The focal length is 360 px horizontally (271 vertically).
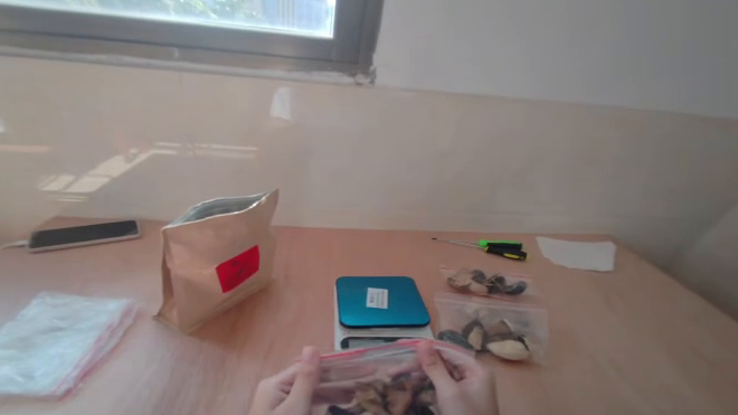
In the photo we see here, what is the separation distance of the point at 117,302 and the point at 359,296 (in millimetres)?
340

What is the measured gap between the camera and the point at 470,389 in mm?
280

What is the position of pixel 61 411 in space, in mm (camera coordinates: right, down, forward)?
(-310, 275, 329)

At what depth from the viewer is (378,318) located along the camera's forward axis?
48.1 centimetres

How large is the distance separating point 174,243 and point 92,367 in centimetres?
21.9

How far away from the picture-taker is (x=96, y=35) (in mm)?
564

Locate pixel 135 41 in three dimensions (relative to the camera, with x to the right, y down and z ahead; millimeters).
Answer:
(-354, -330, 561)

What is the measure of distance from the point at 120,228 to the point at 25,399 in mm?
408

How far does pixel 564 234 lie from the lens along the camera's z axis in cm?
79.3

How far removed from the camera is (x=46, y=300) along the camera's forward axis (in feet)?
1.475

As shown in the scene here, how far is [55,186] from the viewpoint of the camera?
215.7 centimetres

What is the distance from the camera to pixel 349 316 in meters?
0.478

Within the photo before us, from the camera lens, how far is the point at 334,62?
0.602m

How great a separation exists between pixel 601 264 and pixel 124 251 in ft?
2.974

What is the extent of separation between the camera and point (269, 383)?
0.850 feet

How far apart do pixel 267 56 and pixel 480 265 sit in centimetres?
60.4

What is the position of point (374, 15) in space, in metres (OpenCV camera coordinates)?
(0.007, -0.378, 0.571)

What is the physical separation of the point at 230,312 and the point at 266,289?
7.6cm
